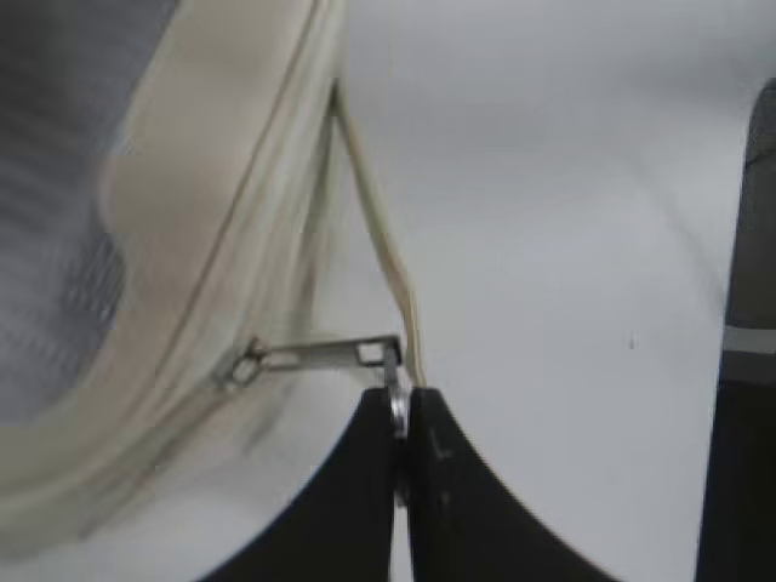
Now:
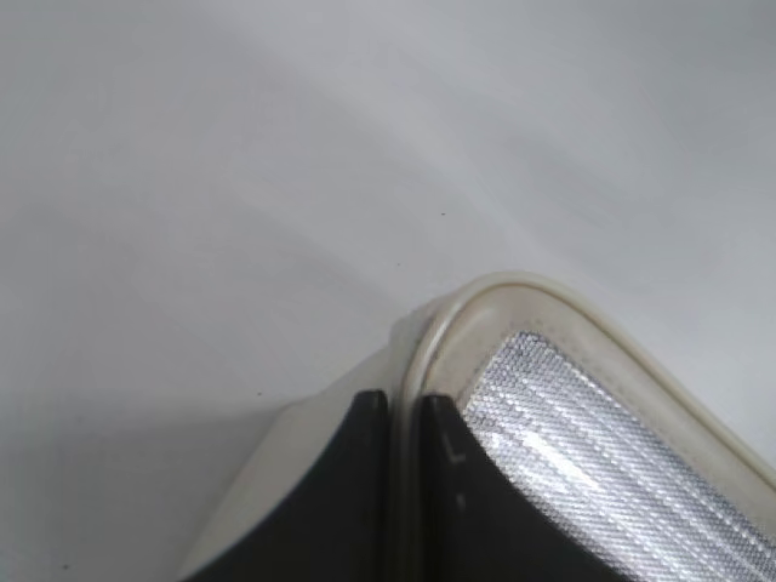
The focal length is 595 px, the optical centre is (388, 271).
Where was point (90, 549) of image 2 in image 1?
out of view
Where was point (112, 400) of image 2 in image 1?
out of view
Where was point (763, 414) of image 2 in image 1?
out of view
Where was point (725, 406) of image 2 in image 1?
out of view
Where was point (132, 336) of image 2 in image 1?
out of view
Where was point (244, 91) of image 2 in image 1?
out of view
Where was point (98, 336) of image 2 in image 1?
out of view
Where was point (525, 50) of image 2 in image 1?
out of view
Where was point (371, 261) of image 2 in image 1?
out of view
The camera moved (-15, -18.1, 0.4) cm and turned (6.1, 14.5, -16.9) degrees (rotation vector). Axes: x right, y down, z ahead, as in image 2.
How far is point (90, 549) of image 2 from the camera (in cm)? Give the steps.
In image 1: out of view, so can't triangulate
Estimated depth: about 19.3 cm
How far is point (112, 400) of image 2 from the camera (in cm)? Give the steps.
In image 1: out of view, so can't triangulate
Estimated depth: about 20.9 cm
